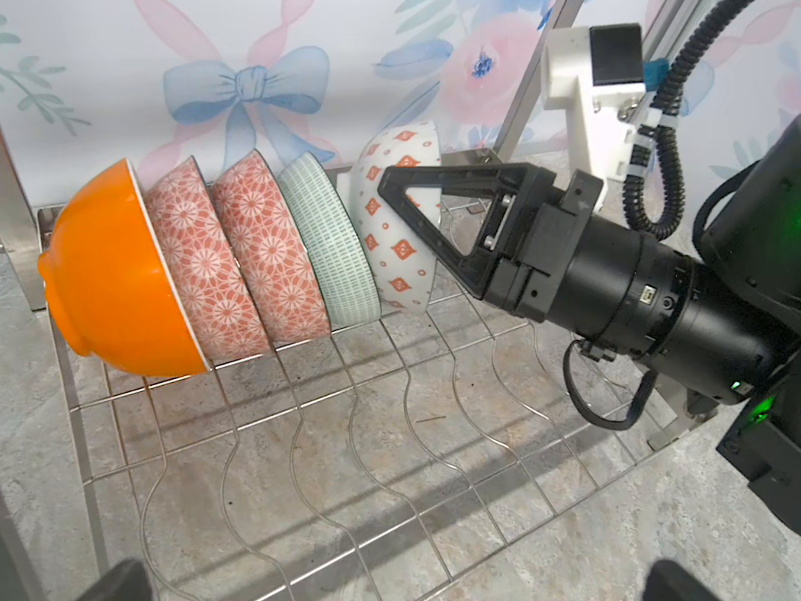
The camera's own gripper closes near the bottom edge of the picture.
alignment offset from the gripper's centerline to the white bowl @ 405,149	Right: 5 mm, up: 25 mm.
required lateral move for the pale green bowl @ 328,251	Left.
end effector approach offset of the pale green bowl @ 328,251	209 mm.
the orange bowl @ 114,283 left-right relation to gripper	Left.
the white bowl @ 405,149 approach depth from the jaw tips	230 mm.
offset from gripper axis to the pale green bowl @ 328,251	Left: 40 mm, down: 24 mm.
